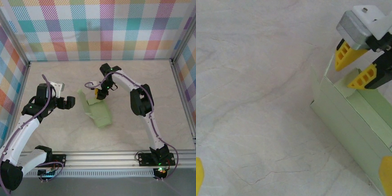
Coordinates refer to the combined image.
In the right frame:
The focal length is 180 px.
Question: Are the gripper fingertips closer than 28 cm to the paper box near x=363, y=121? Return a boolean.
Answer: true

